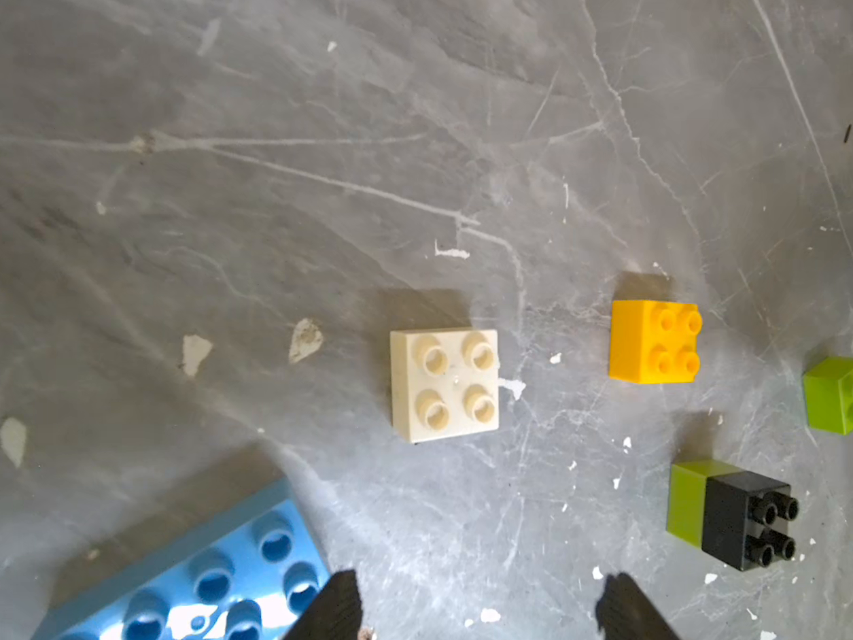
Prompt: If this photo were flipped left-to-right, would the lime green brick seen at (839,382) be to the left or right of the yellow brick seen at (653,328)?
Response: left

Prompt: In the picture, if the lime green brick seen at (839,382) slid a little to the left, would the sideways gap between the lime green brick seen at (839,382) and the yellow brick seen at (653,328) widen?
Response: no

